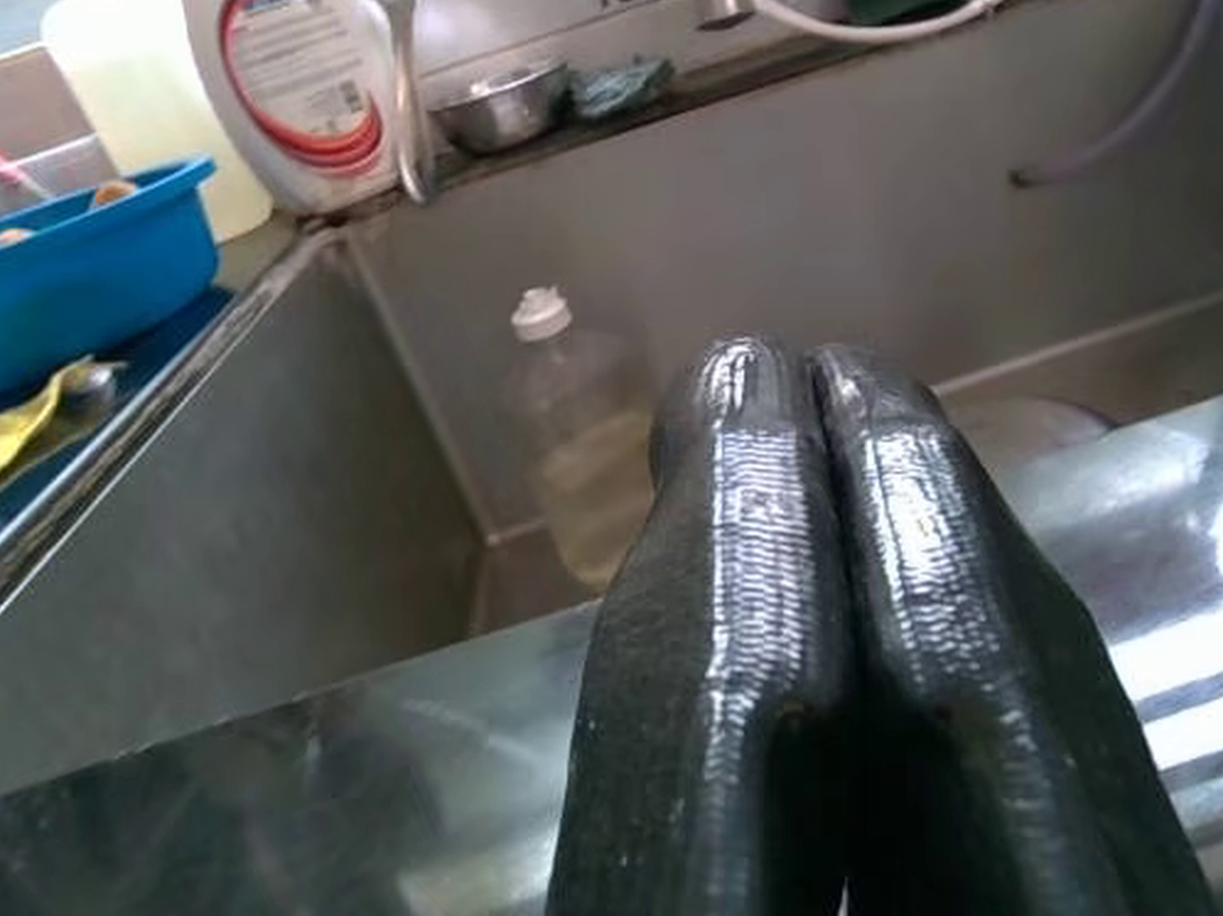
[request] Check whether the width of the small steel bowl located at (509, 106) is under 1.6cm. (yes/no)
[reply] no
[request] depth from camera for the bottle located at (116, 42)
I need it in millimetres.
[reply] 515mm
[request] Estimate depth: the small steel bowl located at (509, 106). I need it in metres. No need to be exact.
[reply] 0.54m
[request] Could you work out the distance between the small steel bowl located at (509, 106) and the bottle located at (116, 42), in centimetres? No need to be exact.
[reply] 21cm
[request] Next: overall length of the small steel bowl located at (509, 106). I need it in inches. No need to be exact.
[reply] 3in
